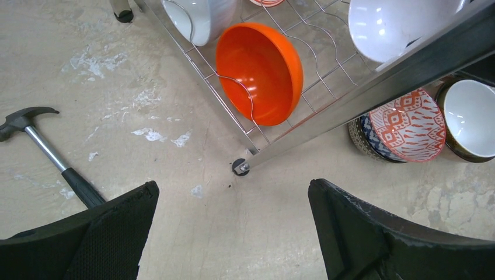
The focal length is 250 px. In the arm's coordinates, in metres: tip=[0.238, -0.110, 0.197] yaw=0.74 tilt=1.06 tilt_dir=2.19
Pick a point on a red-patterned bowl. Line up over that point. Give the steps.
Red-patterned bowl: at (408, 122)
Spot straight below the gripper: (213, 192)
Error right in the picture ≈ 0.274 m
Error up in the picture ≈ 0.099 m
Picture right, in the arm's axes = (cos(yaw), sin(yaw)) = (cos(0.74), sin(0.74)) = (0.738, 0.674)
Picture up, in the arm's axes = (-sin(yaw), cos(yaw)) = (-0.674, 0.738)
Move = error right × picture right + error up × picture up = 0.274 × (0.738, 0.674) + 0.099 × (-0.674, 0.738) = (0.135, 0.258) m
New position = tip + move = (0.238, -0.110) + (0.135, 0.258) = (0.373, 0.148) m
Length of the move = √(0.135² + 0.258²) = 0.291 m
Already lined up (within 0.02 m)? 0.291 ≥ 0.02, so no
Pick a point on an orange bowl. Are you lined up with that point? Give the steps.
Orange bowl: at (258, 59)
Spot straight below the gripper: (213, 192)
Error right in the picture ≈ 0.039 m
Error up in the picture ≈ 0.144 m
Picture right, in the arm's axes = (cos(yaw), sin(yaw)) = (cos(0.74), sin(0.74)) = (0.738, 0.674)
Picture up, in the arm's axes = (-sin(yaw), cos(yaw)) = (-0.674, 0.738)
Move = error right × picture right + error up × picture up = 0.039 × (0.738, 0.674) + 0.144 × (-0.674, 0.738) = (-0.068, 0.133) m
New position = tip + move = (0.238, -0.110) + (-0.068, 0.133) = (0.170, 0.023) m
Length of the move = √((-0.068)² + 0.133²) = 0.149 m
Lined up (within 0.02 m)? 0.149 ≥ 0.02, so no
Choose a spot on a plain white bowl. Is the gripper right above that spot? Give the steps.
Plain white bowl: at (389, 23)
Spot straight below the gripper: (213, 192)
Error right in the picture ≈ 0.175 m
Error up in the picture ≈ 0.180 m
Picture right, in the arm's axes = (cos(yaw), sin(yaw)) = (cos(0.74), sin(0.74)) = (0.738, 0.674)
Picture up, in the arm's axes = (-sin(yaw), cos(yaw)) = (-0.674, 0.738)
Move = error right × picture right + error up × picture up = 0.175 × (0.738, 0.674) + 0.180 × (-0.674, 0.738) = (0.008, 0.251) m
New position = tip + move = (0.238, -0.110) + (0.008, 0.251) = (0.246, 0.141) m
Length of the move = √(0.008² + 0.251²) = 0.251 m
Lined up (within 0.02 m)? 0.251 ≥ 0.02, so no
